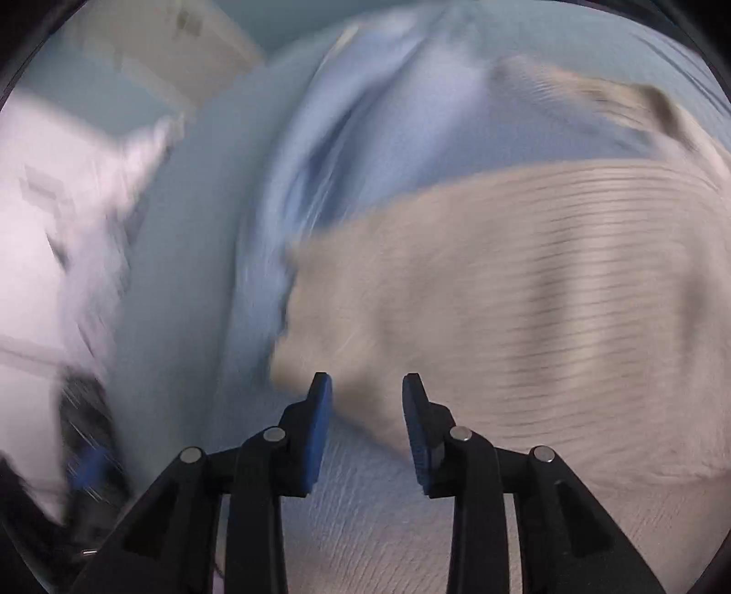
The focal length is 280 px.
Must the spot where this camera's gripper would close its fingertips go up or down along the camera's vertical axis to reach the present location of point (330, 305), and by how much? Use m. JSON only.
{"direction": "up", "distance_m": 0.042}

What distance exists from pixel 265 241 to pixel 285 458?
0.21 meters

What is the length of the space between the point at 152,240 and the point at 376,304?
1.764ft

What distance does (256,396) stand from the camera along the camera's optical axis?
8.36 inches

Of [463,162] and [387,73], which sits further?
[387,73]

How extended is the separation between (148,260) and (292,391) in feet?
1.55

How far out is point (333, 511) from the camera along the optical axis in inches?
6.47

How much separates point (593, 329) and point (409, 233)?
13.5 cm

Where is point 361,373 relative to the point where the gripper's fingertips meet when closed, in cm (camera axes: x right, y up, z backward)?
(-0.3, -0.2, -5.1)

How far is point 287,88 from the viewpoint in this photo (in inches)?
14.31

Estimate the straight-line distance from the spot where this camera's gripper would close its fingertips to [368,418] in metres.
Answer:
0.05

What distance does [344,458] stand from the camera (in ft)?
0.56

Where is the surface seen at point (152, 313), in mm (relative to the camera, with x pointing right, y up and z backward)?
(-345, 0, -364)

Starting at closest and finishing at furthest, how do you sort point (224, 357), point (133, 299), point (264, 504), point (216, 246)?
1. point (264, 504)
2. point (224, 357)
3. point (216, 246)
4. point (133, 299)

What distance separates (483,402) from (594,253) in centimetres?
11.5

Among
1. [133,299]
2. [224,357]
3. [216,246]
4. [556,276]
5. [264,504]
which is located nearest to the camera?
[264,504]

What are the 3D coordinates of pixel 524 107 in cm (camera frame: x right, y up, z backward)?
(14.5, 18.6, -17.0)

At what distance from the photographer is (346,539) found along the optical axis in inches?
6.08

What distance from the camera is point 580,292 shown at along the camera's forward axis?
12.8 centimetres

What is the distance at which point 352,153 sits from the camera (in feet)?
0.78

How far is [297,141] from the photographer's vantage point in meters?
0.23

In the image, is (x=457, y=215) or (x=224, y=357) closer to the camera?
(x=457, y=215)

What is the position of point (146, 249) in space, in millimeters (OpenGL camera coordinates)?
(-464, 136, -456)

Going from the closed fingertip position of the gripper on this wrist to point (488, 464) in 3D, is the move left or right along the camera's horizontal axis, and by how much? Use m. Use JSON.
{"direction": "right", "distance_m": 0.034}

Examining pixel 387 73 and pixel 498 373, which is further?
pixel 387 73

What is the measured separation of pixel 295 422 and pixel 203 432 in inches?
9.16

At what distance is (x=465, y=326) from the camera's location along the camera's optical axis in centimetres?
15.6
